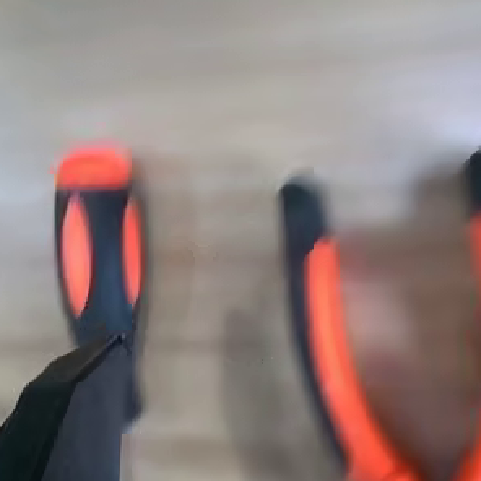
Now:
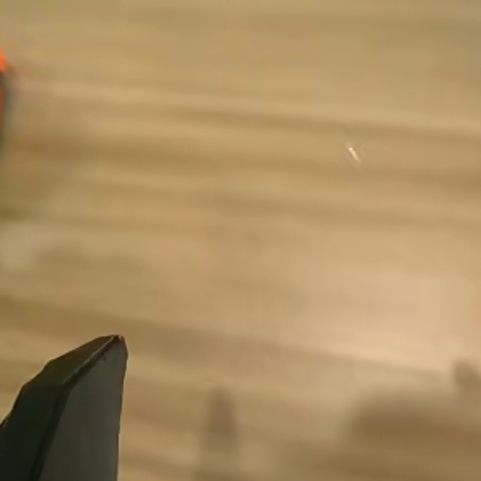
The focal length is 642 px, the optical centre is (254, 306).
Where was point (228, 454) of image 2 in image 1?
out of view
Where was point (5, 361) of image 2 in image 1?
out of view
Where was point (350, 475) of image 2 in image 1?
out of view
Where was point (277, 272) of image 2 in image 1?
out of view
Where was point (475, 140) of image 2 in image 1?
out of view
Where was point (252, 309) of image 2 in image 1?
out of view
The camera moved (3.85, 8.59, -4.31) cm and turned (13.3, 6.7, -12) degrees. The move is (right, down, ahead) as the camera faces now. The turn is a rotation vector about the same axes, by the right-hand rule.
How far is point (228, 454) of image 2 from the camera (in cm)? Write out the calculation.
In image 1: out of view, so can't triangulate
Estimated depth ≈ 20.4 cm
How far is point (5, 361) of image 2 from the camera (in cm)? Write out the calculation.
In image 1: out of view, so can't triangulate
Estimated depth ≈ 22.2 cm
